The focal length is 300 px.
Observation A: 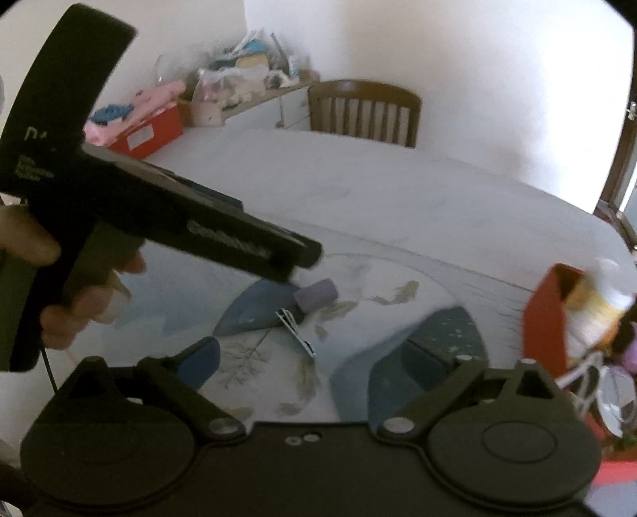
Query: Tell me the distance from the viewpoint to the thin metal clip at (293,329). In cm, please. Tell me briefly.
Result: Roughly 25 cm from the viewpoint.
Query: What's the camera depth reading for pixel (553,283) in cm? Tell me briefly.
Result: Roughly 19 cm.
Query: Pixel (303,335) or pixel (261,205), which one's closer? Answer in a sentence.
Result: The closer one is pixel (303,335).
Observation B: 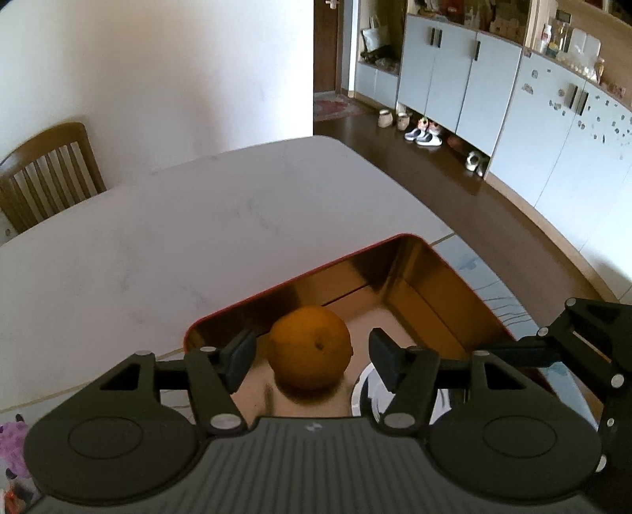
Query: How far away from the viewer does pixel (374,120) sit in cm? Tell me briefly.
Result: About 225 cm from the camera.
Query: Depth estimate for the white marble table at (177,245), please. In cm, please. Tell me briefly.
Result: Close to 29 cm.
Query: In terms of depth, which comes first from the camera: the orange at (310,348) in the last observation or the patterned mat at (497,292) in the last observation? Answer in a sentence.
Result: The orange is closest.
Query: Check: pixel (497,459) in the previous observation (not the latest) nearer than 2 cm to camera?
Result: no
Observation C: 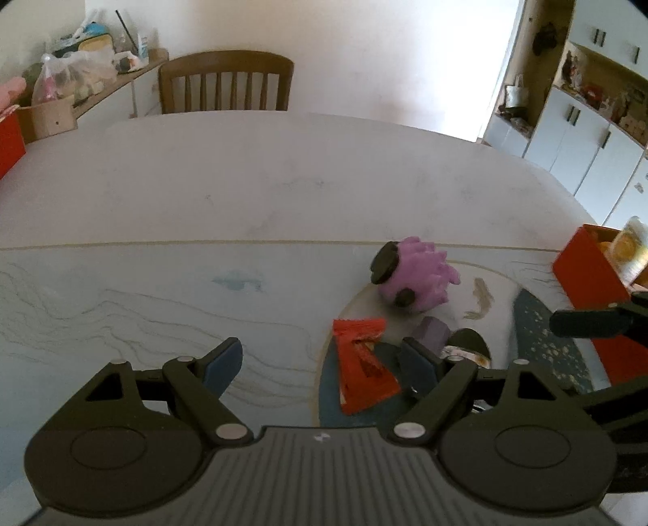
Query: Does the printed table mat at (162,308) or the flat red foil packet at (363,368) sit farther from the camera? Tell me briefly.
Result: Probably the printed table mat.
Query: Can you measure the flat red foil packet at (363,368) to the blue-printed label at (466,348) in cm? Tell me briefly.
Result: Around 7 cm, point to point.
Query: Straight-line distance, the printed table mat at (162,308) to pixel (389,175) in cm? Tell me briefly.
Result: Approximately 27 cm.
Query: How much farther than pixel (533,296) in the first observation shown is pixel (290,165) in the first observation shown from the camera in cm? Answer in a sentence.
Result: I'd say 25 cm.
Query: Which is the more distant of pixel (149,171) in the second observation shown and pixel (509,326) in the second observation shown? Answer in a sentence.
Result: It would be pixel (149,171) in the second observation shown.
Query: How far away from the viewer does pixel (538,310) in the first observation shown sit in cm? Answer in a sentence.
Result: It's roughly 21 cm from the lens.
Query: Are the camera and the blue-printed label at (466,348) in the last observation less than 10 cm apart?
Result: no
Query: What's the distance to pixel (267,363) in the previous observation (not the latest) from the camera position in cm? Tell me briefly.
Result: Approximately 21 cm.
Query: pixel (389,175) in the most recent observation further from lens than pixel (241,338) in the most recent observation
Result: yes
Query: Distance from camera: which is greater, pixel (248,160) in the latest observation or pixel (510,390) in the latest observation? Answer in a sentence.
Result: Pixel (248,160) in the latest observation sits farther back.
